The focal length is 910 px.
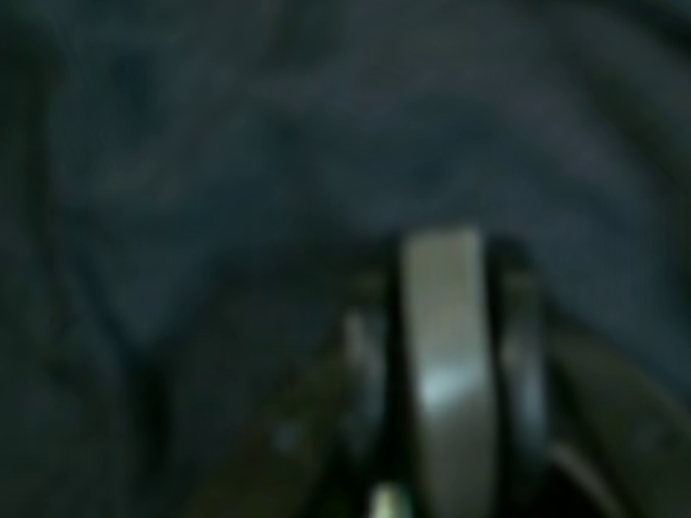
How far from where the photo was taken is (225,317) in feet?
0.430

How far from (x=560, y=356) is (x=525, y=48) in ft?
0.176

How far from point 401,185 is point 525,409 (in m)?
0.048

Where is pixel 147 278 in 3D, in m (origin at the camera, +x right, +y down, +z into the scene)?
(-0.027, 0.003, 0.132)

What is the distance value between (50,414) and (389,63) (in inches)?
2.64

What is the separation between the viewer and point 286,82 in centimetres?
13.3

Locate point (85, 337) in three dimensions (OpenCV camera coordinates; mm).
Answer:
(-35, 11, 130)

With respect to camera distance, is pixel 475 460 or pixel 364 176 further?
pixel 364 176

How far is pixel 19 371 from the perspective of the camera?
0.133 m

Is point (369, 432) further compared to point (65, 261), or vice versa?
point (65, 261)

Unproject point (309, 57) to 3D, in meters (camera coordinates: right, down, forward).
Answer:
(-0.004, -0.028, 0.133)

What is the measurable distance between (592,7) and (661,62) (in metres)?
0.013

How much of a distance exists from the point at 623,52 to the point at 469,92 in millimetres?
22

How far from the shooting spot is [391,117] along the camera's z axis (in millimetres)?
128

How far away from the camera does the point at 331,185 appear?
0.426 ft

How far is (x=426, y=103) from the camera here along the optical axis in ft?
0.419

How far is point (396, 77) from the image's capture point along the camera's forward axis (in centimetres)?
12.9

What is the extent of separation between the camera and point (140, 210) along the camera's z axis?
0.133 m

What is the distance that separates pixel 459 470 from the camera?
0.093m

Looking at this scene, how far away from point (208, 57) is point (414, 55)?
30 millimetres
